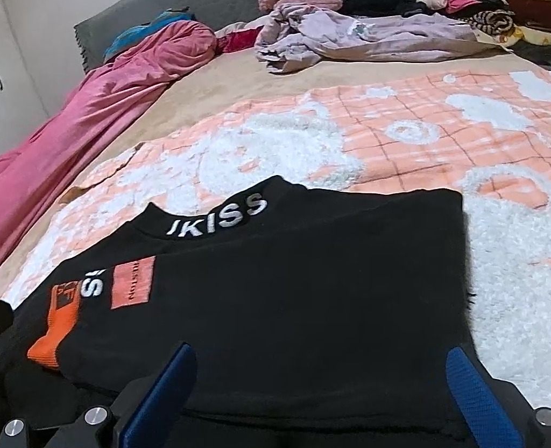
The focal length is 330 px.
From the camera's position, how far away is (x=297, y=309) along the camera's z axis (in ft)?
0.635

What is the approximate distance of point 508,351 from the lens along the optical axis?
5.34 inches

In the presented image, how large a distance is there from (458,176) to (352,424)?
22.7 cm

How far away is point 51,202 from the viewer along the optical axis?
2.073 ft

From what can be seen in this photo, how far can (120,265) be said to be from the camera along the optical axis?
0.897 feet

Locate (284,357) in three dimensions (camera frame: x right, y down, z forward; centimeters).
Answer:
(0.4, 7.3, 17.2)

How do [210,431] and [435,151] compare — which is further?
[435,151]

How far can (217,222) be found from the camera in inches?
11.14

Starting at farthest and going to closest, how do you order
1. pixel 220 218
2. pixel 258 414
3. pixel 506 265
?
pixel 220 218
pixel 506 265
pixel 258 414

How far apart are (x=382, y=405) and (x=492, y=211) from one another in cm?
17.5

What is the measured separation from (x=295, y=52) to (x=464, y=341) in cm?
80.7

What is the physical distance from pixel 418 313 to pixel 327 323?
0.052 m

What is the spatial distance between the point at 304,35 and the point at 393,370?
876mm

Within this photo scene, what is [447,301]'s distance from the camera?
0.162 metres

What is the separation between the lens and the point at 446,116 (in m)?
0.364

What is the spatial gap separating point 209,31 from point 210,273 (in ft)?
5.199

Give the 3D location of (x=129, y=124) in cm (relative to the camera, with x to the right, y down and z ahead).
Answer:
(-44.4, -30.4, 89.9)

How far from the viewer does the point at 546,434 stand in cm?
4.4

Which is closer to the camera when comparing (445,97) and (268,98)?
(445,97)

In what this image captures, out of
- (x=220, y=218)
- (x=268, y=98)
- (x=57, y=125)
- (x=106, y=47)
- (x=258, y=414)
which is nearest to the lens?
(x=258, y=414)

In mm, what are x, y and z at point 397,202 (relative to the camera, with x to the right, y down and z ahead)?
(89, -17, 230)

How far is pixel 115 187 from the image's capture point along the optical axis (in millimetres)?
491

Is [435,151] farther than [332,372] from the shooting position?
Yes
